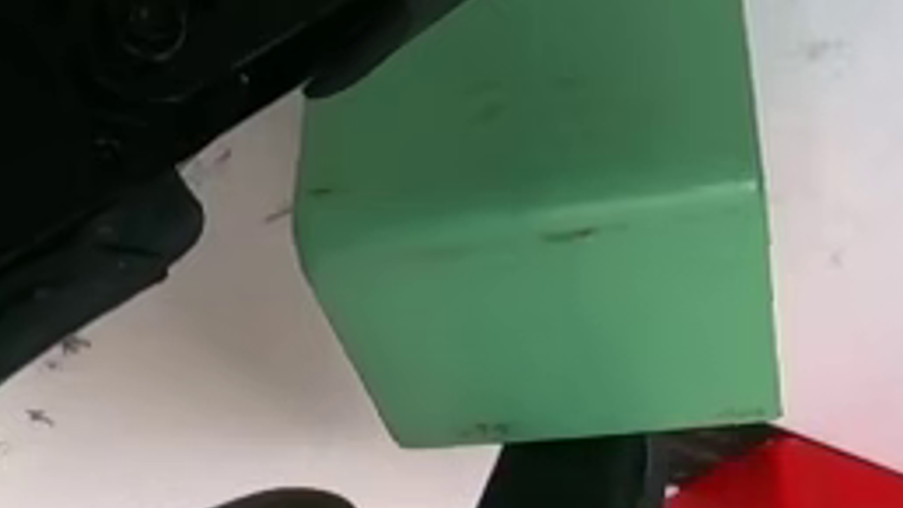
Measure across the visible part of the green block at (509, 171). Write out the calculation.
Physical span ≈ 4.6 cm
Endpoints: (298, 195), (757, 144)
Apparent span = √((757 − 298)² + (195 − 144)²) = 462 px
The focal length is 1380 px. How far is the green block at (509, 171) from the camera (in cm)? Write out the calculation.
Distance = focal length × physical span / apparent span = 1380 × 4.6 / 462 = 13.7 cm
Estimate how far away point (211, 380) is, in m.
0.261
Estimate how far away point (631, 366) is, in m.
0.146
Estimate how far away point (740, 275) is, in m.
0.135
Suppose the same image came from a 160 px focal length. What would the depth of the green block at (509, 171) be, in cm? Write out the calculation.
Distance = focal length × physical span / apparent span = 160 × 4.6 / 462 = 1.6 cm
